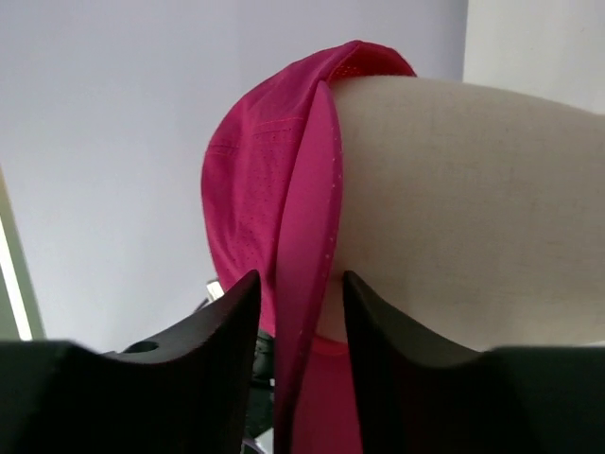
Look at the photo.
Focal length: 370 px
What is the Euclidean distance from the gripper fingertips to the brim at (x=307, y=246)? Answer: 34 mm.
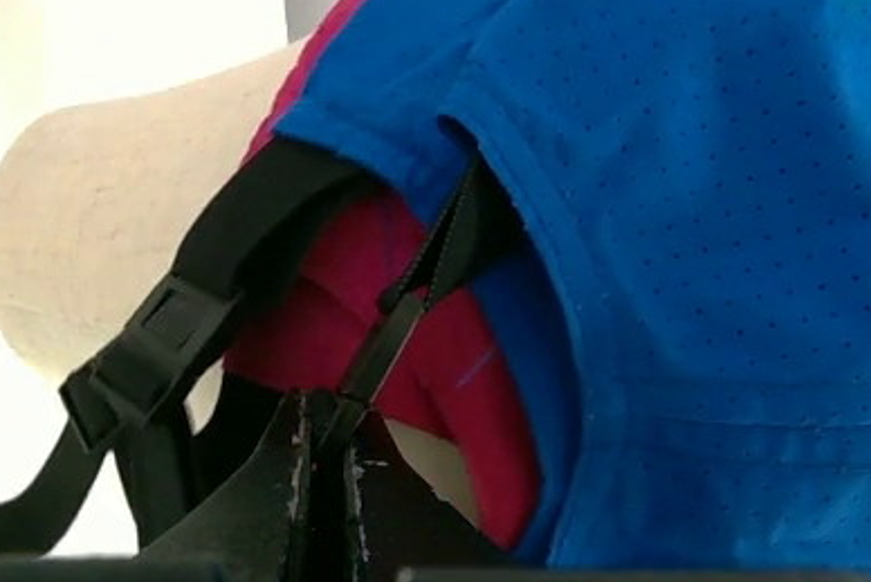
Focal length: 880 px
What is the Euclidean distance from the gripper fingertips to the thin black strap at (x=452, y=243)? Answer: 38 mm.
